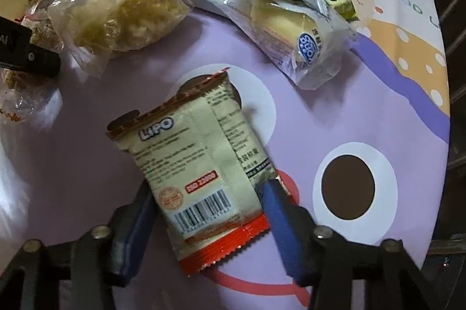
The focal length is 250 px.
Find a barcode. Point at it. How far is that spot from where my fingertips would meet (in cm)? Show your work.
Where the fingertips would meet: at (213, 188), depth ≈ 12.9 cm
Barcode: at (215, 205), depth ≈ 11.1 cm
Forward = object depth − fingertip depth = 11.1 − 12.9 = -1.8 cm
Right of the fingertips ≈ 0.1 cm
Down from the fingertips ≈ 0.4 cm
Straight-line distance = √(forward² + right² + down²) = √((-1.8)² + 0.1² + 0.4²) = 1.8 cm
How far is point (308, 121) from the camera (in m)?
0.144
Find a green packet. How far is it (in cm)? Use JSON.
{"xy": [338, 0], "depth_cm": 16.8}
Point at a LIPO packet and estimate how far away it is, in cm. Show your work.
Location: (202, 160)
Opposite edges: (156, 200), (260, 142)
Span in the image = √((260 − 156)² + (200 − 142)²) = 119 px
Physical span ≈ 5.8 cm
Depth = focal length × physical span / span in the image = 250 × 5.8 / 119 = 12.2 cm
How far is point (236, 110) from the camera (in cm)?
12.2
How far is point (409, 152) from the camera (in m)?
0.135
